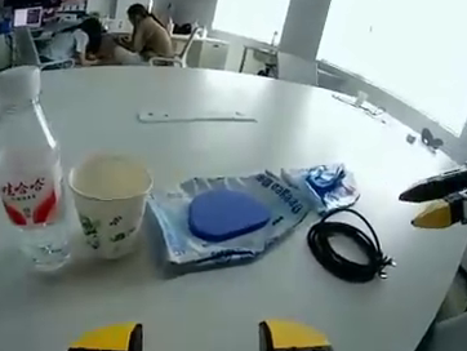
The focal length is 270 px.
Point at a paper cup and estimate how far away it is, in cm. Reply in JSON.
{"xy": [109, 204], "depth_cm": 19.9}
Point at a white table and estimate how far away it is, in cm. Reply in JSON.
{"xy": [207, 285], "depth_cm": 24.6}
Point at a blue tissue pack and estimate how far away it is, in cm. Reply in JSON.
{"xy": [329, 182], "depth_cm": 41.7}
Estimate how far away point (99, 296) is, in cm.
21.5
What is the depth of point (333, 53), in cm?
238.4
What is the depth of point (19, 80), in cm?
12.8
